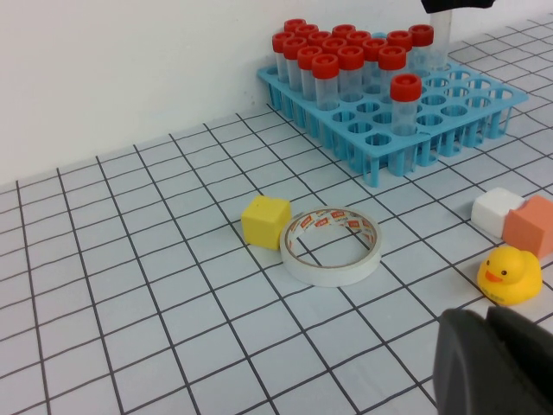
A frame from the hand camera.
Q1. Which is more compact in actual size, the yellow cube at column 265, row 216 or the tape roll?
A1. yellow cube

Q2. Which way, up or down in the image, would the duck have to slide to end up at the yellow cube at column 265, row 216?
A2. up

Q3. What horizontal direction, left or right, takes the duck to the yellow cube at column 265, row 216 in this picture?
A3. left

